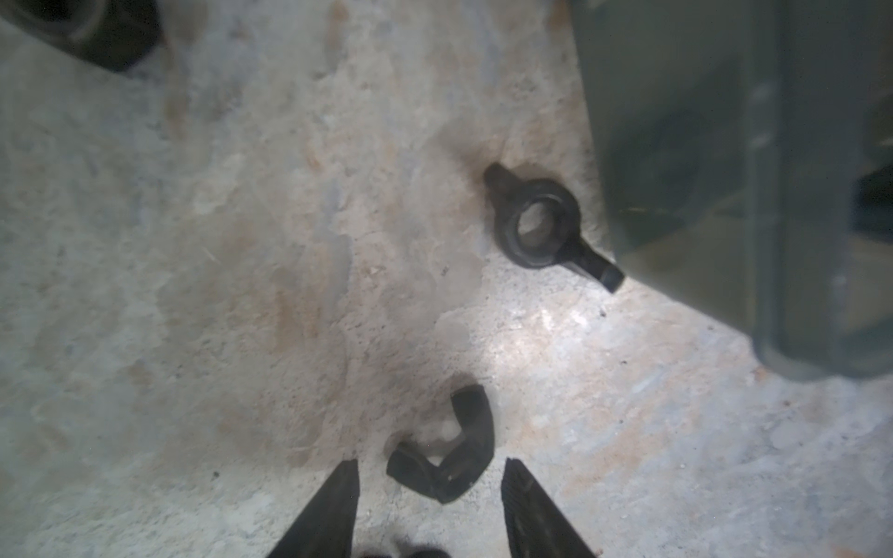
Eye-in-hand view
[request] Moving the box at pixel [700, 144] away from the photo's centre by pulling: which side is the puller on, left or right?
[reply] Right.
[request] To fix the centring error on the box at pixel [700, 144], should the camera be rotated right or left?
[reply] Right.
